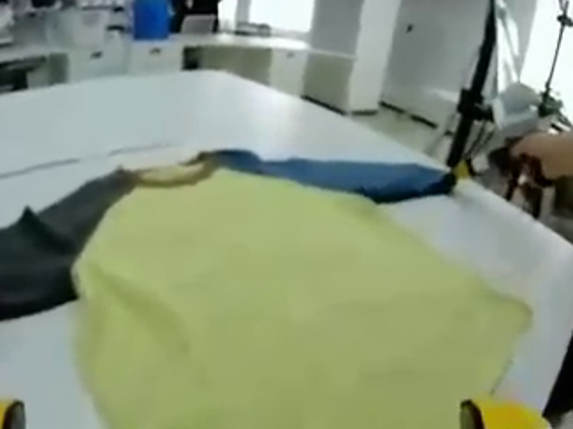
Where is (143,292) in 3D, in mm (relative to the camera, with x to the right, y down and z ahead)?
(-105, 57, 257)

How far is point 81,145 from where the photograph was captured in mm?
492

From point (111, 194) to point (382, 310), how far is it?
0.964ft

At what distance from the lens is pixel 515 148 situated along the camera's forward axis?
1.412ft

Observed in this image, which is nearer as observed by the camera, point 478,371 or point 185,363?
point 185,363

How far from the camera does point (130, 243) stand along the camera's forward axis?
305 mm

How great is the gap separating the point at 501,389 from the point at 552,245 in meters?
0.375

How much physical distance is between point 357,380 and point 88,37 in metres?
2.415

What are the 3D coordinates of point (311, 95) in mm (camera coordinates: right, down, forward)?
(330, -1436, 4369)

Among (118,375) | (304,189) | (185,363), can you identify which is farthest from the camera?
(304,189)

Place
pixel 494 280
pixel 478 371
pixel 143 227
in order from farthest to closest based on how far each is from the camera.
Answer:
pixel 494 280 → pixel 143 227 → pixel 478 371

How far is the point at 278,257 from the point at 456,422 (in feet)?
0.663

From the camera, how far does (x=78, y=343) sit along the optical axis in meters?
0.207

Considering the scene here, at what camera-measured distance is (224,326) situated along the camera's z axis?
24.7 cm

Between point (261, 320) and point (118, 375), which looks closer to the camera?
point (118, 375)

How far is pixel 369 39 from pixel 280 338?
445.4 cm

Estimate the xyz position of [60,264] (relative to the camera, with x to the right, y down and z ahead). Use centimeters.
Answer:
(-18.2, 3.8, 26.1)

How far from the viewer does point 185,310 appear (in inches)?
9.94

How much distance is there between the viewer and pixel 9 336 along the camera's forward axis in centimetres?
19.4

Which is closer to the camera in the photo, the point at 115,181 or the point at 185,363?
the point at 185,363

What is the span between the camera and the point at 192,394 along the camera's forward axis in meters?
0.196

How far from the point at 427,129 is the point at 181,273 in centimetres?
469.7

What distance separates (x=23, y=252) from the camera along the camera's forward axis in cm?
26.4
